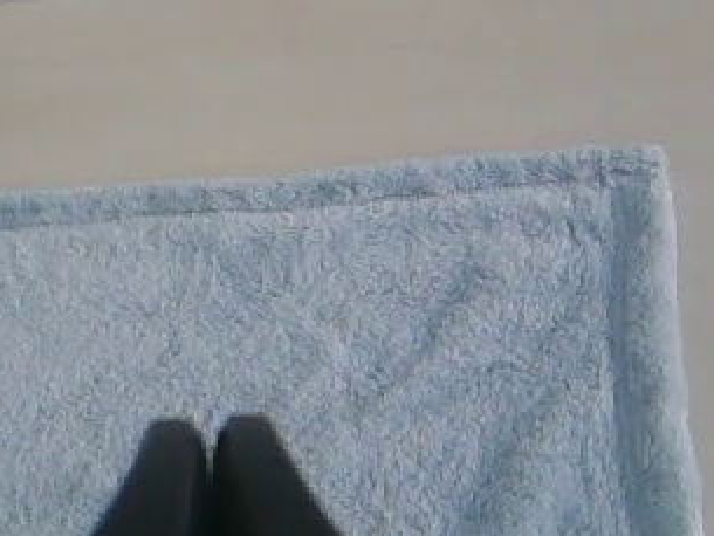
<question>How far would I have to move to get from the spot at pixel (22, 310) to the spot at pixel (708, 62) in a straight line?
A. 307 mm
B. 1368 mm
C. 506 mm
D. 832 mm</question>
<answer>A. 307 mm</answer>
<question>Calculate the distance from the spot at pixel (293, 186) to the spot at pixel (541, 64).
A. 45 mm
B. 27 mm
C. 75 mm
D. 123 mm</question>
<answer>D. 123 mm</answer>
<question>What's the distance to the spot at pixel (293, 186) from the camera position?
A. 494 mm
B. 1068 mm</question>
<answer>A. 494 mm</answer>
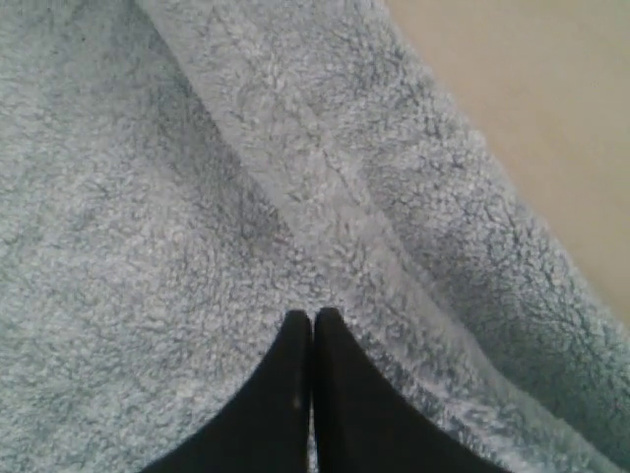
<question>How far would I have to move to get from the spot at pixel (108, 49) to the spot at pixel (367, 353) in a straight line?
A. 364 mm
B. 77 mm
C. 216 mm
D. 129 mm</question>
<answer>D. 129 mm</answer>
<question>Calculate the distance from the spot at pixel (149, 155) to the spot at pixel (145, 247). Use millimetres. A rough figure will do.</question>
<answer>30 mm</answer>
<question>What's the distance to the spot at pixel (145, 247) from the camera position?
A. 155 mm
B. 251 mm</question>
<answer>A. 155 mm</answer>
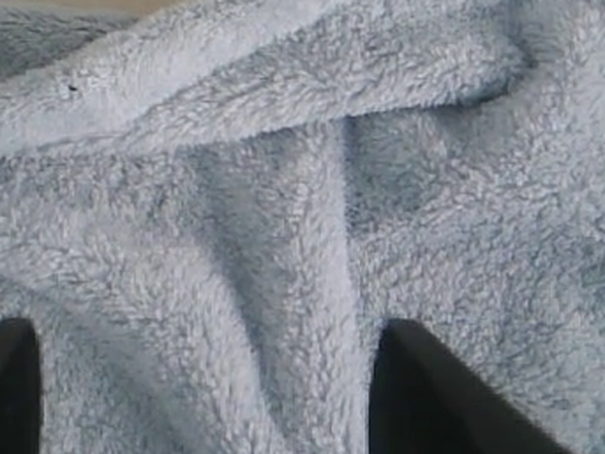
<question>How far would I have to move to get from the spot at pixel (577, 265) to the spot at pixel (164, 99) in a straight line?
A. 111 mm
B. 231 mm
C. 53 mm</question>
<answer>A. 111 mm</answer>
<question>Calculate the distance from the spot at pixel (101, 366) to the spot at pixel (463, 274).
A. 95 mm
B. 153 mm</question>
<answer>A. 95 mm</answer>
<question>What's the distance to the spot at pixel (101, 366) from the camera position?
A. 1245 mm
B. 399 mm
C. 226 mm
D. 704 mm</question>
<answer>C. 226 mm</answer>
